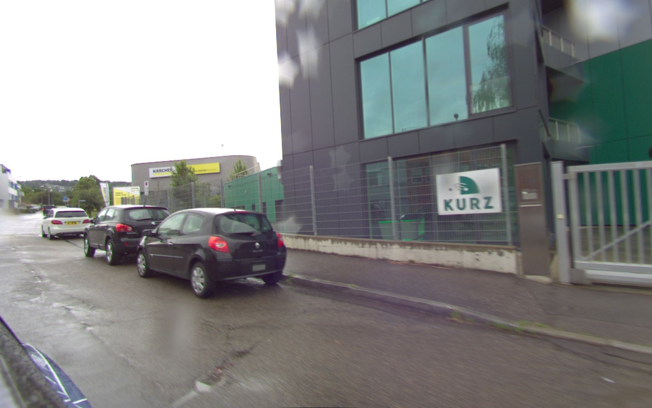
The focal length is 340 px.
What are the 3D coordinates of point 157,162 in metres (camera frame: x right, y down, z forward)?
(-26.72, -6.44, 55.21)

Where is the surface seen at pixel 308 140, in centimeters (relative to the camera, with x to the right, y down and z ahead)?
(-56, -263, 1464)

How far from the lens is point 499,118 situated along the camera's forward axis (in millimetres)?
10305

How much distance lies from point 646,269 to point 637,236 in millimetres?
523

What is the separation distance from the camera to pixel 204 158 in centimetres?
5380

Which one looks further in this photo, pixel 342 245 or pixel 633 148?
pixel 633 148

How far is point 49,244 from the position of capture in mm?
14385

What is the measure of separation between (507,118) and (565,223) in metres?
5.07

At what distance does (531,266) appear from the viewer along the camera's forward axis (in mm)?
6255

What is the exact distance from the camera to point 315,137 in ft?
47.3

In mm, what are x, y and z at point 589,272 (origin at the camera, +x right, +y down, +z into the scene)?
(4685, 1174, 5906)

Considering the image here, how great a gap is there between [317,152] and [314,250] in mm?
5856

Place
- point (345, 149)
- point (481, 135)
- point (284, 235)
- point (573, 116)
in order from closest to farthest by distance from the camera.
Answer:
point (284, 235), point (481, 135), point (345, 149), point (573, 116)

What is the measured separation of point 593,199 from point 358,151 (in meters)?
8.18

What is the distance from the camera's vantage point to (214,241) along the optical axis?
549 centimetres

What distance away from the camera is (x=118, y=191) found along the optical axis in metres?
43.4

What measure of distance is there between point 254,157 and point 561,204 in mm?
52321

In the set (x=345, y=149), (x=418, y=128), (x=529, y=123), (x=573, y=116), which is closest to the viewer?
(x=529, y=123)

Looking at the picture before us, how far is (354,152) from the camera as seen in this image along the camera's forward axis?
1323 centimetres

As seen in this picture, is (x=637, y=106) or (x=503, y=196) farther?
(x=637, y=106)

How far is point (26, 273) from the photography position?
7840 millimetres

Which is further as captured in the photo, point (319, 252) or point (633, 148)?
point (633, 148)

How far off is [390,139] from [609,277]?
25.6 feet
